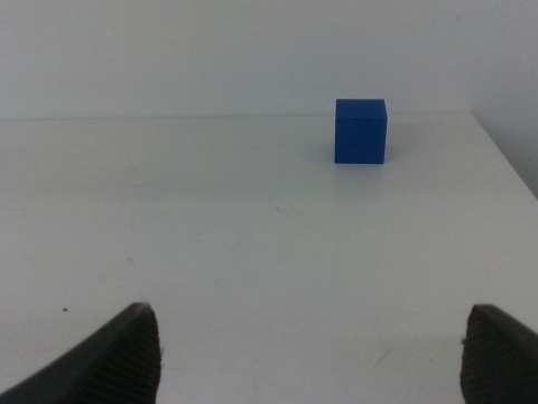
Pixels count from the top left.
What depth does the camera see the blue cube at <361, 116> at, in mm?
Looks like 489mm.
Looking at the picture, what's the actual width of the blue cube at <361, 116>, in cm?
I'd put it at 4.9cm.
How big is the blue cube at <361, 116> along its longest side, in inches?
I'd guess 2.7in.
